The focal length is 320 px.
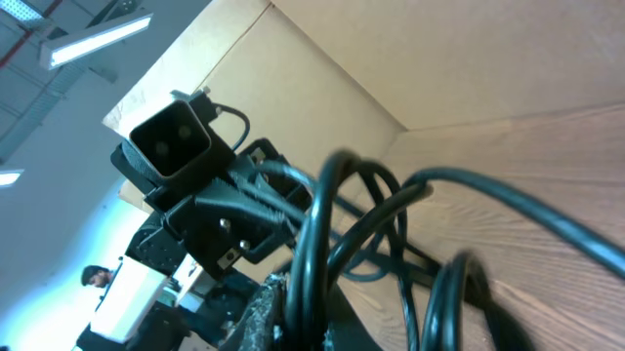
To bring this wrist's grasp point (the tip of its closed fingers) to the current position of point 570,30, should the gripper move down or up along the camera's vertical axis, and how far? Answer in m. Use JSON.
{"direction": "up", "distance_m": 0.263}

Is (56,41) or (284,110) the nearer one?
(284,110)

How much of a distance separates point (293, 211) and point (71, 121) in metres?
4.128

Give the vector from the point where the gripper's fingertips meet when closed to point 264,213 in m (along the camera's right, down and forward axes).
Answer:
(-0.025, -0.013, 0.083)

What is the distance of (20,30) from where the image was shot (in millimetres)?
2729

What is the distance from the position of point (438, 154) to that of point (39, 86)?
3.840 meters

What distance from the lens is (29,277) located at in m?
3.324

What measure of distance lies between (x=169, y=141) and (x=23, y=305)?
4.490 m

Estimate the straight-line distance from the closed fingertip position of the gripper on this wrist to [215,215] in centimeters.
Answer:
13.3

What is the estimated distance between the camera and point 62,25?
3018 millimetres

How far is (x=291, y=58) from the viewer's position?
3.623 feet

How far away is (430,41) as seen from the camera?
2.339 feet

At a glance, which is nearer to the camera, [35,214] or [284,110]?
[284,110]

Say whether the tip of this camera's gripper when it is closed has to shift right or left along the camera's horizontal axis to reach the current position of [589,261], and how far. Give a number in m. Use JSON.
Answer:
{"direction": "right", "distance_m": 0.391}

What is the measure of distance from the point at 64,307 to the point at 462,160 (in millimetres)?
4275

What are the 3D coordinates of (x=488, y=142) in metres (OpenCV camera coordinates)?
(0.434, -0.076, 0.764)

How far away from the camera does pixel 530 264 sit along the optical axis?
1.651ft

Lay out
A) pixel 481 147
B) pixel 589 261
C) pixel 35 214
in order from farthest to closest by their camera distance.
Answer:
pixel 35 214 > pixel 481 147 > pixel 589 261

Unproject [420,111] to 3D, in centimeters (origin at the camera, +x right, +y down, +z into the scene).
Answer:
(35.1, -19.8, 100.3)

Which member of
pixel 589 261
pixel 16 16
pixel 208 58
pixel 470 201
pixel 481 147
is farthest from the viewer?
pixel 16 16

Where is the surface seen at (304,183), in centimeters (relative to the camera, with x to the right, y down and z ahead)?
(-0.4, 0.8, 25.3)

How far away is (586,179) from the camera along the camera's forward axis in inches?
20.19

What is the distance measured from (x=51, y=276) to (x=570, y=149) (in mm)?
4438

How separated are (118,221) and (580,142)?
3996mm

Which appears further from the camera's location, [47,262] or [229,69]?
[47,262]

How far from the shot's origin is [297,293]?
0.073 m

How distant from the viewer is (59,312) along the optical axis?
11.143ft
